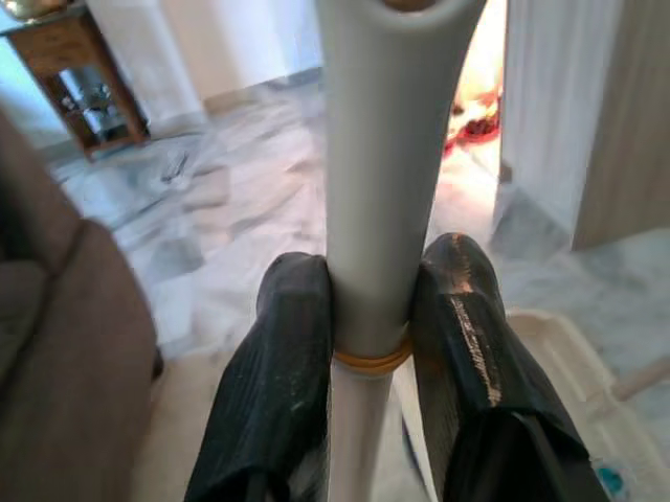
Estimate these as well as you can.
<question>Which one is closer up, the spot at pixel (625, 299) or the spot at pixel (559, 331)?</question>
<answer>the spot at pixel (559, 331)</answer>
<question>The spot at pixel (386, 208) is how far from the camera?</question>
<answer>2.9 in</answer>
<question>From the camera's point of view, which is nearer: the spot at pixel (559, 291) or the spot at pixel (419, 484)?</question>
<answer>the spot at pixel (419, 484)</answer>
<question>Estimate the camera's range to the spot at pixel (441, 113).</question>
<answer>2.6 in</answer>
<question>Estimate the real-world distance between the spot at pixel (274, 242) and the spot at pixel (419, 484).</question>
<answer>33.4 in</answer>
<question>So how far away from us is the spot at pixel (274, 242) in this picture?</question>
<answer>54.4 in</answer>
